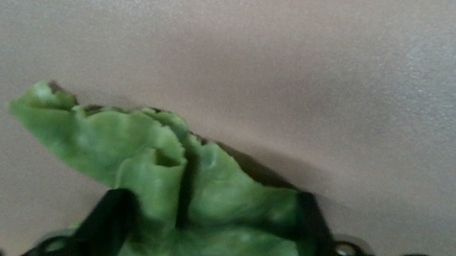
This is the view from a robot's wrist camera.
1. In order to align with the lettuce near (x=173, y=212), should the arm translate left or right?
left
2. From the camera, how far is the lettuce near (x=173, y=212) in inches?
5.5 inches
